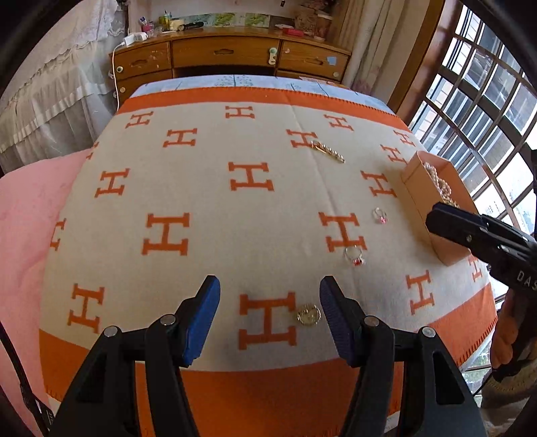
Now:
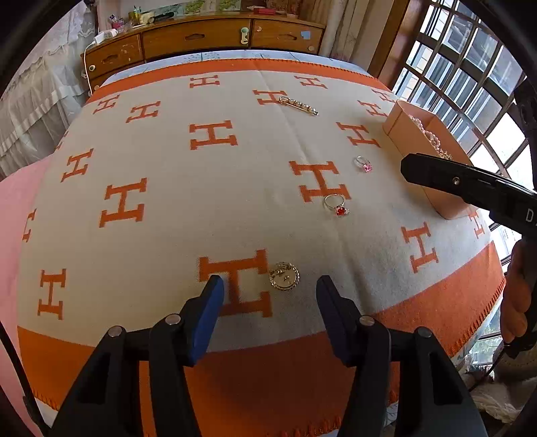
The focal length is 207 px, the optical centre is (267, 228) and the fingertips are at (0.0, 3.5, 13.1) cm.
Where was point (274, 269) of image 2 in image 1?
[301, 309]
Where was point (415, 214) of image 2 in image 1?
[419, 263]
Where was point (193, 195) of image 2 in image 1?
[234, 237]
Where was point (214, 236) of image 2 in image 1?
[253, 277]
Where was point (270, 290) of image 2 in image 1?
[296, 325]
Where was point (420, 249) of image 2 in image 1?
[419, 294]
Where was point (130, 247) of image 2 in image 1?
[175, 279]
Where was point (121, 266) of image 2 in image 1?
[166, 294]
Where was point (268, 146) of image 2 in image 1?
[301, 195]
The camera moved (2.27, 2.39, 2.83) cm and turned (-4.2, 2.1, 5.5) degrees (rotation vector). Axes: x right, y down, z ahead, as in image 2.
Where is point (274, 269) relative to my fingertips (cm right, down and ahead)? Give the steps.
Match in image 1: (301, 309)
Lens distortion: too large to triangulate
Estimated depth ≈ 13.5 cm
Right of the camera = (x − centre x) × depth / focal length = (274 − 267) × 13.5 / 207 = 0.5 cm
Down from the camera = (y − centre y) × depth / focal length = (269 − 228) × 13.5 / 207 = 2.7 cm
From the fingertips = (right, down, depth) − fingertips = (0.5, 2.7, 13.5) − (0.0, 3.5, 13.1) = (0.5, -0.8, 0.4) cm
Is that point where the fingertips would close? maybe
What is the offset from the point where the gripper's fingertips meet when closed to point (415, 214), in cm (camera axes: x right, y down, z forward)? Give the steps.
Match in image 1: (419, 263)
Lens distortion: too large to triangulate
Estimated depth ≈ 17.4 cm
Right of the camera ≈ 15.4 cm
Down from the camera ≈ -1.4 cm
From the fingertips = (right, down, depth) − fingertips = (15.4, -1.4, 17.4) − (0.0, 3.5, 13.1) = (15.4, -4.9, 4.3) cm
Is that point where the fingertips would close? no
